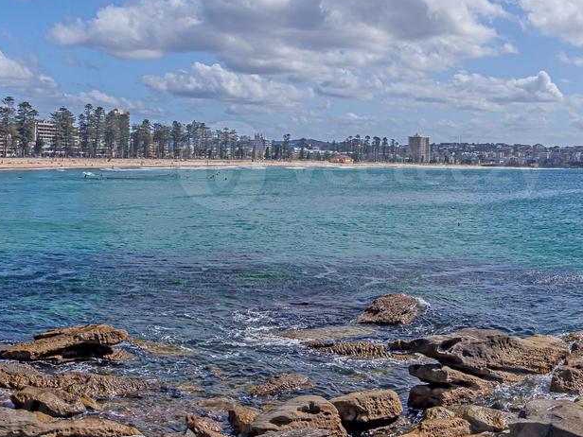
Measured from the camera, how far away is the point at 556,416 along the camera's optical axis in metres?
14.6

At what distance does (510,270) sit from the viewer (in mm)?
39774

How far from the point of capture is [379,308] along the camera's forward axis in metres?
29.2

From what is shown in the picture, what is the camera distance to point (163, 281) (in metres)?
37.6

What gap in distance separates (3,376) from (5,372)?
25cm

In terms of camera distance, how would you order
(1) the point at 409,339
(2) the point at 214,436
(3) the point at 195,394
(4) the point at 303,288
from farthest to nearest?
1. (4) the point at 303,288
2. (1) the point at 409,339
3. (3) the point at 195,394
4. (2) the point at 214,436

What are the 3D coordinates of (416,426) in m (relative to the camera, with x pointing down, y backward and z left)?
(3.96, -18.03, -2.56)

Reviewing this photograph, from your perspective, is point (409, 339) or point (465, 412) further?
point (409, 339)

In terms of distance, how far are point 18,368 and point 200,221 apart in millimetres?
45396

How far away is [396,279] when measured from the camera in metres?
38.0

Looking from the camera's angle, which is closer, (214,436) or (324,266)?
(214,436)

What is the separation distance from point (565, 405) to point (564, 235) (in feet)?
140

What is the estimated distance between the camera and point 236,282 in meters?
37.2

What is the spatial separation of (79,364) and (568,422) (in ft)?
43.1

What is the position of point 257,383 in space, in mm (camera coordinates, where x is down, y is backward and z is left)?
(3660, -21635, 514)

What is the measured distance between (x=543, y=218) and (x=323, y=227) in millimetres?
20194

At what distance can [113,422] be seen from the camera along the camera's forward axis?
18588 mm

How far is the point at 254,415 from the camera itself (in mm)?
18271

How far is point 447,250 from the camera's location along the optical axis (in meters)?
48.3

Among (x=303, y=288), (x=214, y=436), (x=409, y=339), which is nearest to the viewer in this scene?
(x=214, y=436)

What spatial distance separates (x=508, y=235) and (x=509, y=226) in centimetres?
708

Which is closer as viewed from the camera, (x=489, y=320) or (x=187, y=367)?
(x=187, y=367)

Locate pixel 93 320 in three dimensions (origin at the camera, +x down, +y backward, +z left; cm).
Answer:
(296, -2955, 553)
